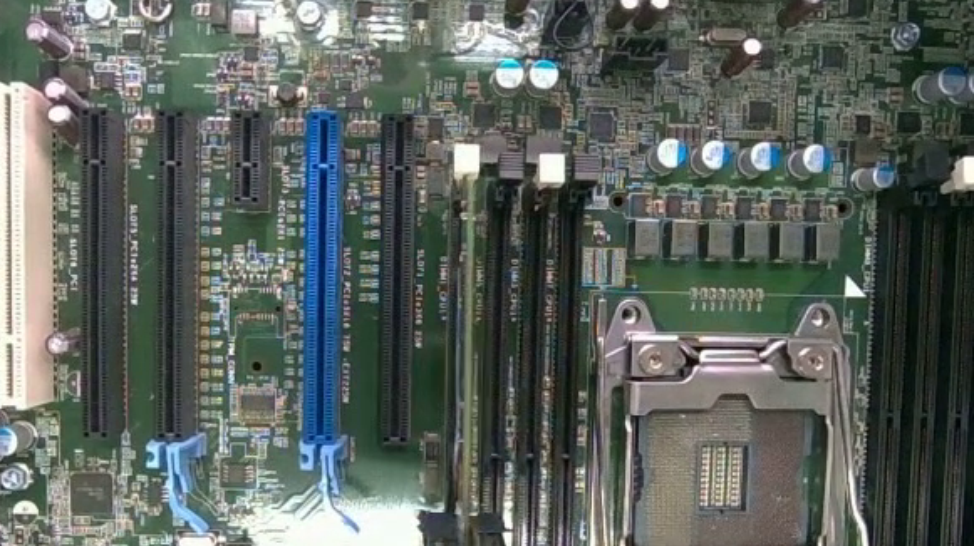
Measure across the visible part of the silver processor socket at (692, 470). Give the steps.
Actual span ≈ 7.7 cm
Opposite edges: (591, 468), (854, 475)
Apparent span = √((854 − 591)² + (475 − 468)²) = 263 px
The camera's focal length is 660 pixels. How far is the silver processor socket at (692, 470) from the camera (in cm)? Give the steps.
Depth = focal length × actual span / apparent span = 660 × 7.7 / 263 = 19.3 cm
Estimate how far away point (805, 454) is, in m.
0.192
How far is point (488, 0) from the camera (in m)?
0.187
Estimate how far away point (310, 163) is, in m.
0.178
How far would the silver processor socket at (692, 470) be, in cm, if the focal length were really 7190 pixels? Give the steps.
Depth = focal length × actual span / apparent span = 7190 × 7.7 / 263 = 210.5 cm
